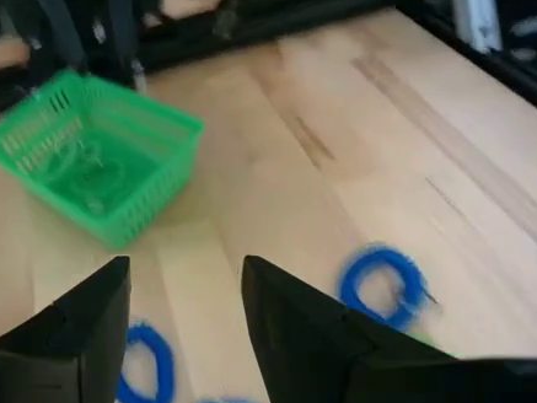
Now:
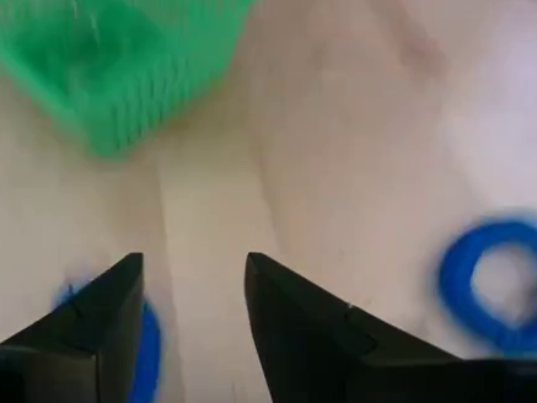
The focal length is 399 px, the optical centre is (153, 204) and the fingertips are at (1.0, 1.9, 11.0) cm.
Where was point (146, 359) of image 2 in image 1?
[163, 378]
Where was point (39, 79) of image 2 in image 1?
[68, 203]
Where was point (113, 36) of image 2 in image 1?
[113, 168]
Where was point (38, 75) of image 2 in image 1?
[66, 201]
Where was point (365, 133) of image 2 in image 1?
[285, 206]
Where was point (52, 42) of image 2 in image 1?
[73, 177]
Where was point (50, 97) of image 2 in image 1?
[77, 215]
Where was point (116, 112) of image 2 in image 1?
[124, 220]
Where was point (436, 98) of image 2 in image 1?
[328, 177]
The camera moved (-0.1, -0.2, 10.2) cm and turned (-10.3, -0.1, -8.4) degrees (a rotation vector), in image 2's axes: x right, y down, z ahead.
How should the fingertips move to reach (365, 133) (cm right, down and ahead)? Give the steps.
In image 1: (285, 206)
Lens distortion: small
With the camera's turn undone = (285, 206) rotated by (10.3, 0.1, 8.4) degrees = (291, 154)
Parallax in x = 291 − 365 = -74 px
Pixels from centre = 291 − 153 = 138 px
Depth = (focal length × move right − pixels from centre × move ahead) ÷ parallax = (399 × (-0.1) − 138 × 10.2) ÷ (-74) = (-39.9 − 1407.6) ÷ (-74) = -1447.5 ÷ (-74) = 19.6 cm
Right of the camera = (x − centre x) × depth ÷ focal length = (365 − 153) × 19.6 ÷ 399 = 10.4 cm
Down from the camera = (y − centre y) × depth ÷ focal length = (133 − 204) × 19.6 ÷ 399 = -3.5 cm
Offset = (right, down, depth) − fingertips = (10.4, -3.5, 19.6) − (1.0, 1.9, 11.0) = (9.4, -5.4, 8.6) cm
Between the fingers? no
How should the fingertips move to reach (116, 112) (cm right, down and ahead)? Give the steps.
In image 1: (124, 220)
Lens distortion: small
With the camera's turn undone = (124, 220) rotated by (10.3, 0.1, 8.4) degrees = (128, 144)
Parallax in y = 144 − 112 = 32 px
Pixels from centre = 144 − 204 = -60 px
Depth = (focal length × move down − pixels from centre × move ahead) ÷ parallax = (399 × (-0.2) − (-60) × 10.2) ÷ 32 = (-79.8 − (-612)) ÷ 32 = 532.2 ÷ 32 = 16.6 cm
Right of the camera = (x − centre x) × depth ÷ focal length = (116 − 153) × 16.6 ÷ 399 = -1.5 cm
Down from the camera = (y − centre y) × depth ÷ focal length = (112 − 204) × 16.6 ÷ 399 = -3.8 cm
Offset = (right, down, depth) − fingertips = (-1.5, -3.8, 16.6) − (1.0, 1.9, 11.0) = (-2.5, -5.7, 5.6) cm
Between the fingers? no
